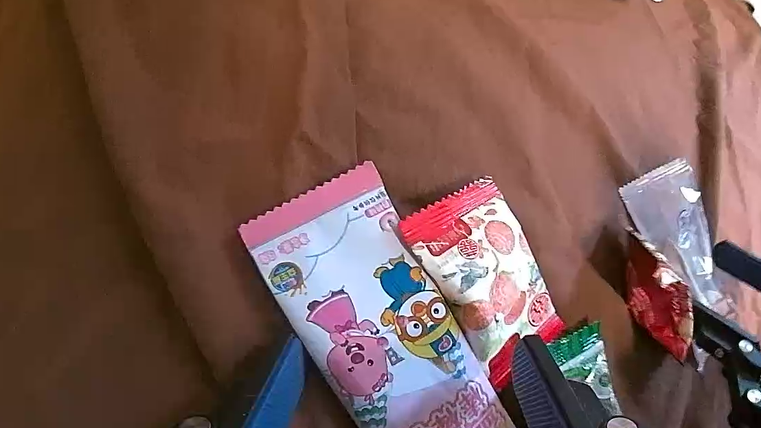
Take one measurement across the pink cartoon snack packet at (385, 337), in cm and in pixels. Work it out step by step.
Physical size ≈ 5.3 cm
Opposite edges: (320, 373), (447, 304)
Apparent size = √((447 - 320)² + (373 - 304)²) = 145 px
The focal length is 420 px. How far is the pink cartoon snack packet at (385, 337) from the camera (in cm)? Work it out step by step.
Depth = focal length · physical size / apparent size = 420 · 5.3 / 145 = 15.4 cm
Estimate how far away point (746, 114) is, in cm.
35.7
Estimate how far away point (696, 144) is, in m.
0.28
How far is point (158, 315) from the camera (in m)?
0.13
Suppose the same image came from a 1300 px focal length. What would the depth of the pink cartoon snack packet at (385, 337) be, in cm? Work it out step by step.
Depth = focal length · physical size / apparent size = 1300 · 5.3 / 145 = 47.5 cm
